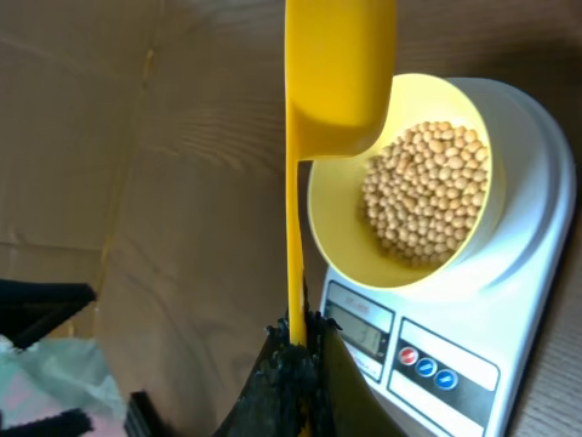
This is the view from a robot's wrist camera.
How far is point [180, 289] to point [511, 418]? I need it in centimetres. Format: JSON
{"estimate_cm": 46.2}
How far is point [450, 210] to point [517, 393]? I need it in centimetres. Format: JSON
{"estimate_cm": 11.2}
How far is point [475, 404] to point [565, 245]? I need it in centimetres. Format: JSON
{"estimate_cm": 10.3}
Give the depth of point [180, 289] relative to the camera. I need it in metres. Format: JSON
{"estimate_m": 0.584}
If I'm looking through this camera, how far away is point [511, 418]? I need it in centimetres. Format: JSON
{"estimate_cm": 22.6}
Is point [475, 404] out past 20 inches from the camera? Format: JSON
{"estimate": false}
